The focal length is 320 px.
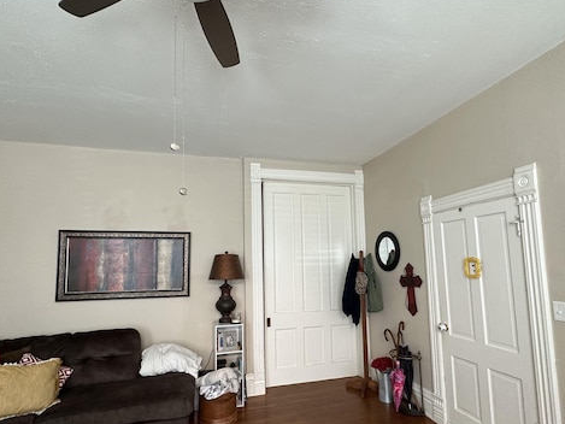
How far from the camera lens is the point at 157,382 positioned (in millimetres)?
2720

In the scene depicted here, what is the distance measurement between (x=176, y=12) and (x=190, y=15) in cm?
8

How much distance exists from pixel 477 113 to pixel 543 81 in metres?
0.50

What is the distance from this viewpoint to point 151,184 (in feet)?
12.1

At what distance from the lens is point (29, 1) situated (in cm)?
168

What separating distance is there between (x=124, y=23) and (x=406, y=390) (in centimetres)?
371

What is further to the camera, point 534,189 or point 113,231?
point 113,231

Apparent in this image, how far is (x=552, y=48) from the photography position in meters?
2.05

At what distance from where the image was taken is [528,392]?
80.8 inches

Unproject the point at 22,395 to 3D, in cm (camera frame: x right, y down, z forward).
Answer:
(-189, 134, 224)

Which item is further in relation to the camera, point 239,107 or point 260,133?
point 260,133

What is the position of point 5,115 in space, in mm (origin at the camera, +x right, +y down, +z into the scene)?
(-2384, -819, 2828)

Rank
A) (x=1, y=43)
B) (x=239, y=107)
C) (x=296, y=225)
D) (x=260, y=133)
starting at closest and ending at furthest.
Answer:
(x=1, y=43) < (x=239, y=107) < (x=260, y=133) < (x=296, y=225)

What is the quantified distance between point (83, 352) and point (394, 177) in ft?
11.9

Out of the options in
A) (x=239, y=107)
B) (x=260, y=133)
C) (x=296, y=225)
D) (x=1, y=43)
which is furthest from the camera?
(x=296, y=225)

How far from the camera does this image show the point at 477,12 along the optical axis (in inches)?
69.1

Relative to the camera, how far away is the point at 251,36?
193 cm

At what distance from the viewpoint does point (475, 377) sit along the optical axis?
2.46 m

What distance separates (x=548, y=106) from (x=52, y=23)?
2.99m

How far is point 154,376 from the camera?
2.88 m

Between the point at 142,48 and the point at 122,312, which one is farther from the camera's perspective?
the point at 122,312

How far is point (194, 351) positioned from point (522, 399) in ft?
9.80

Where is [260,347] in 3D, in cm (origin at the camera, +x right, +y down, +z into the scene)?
(-25, 161, 362)
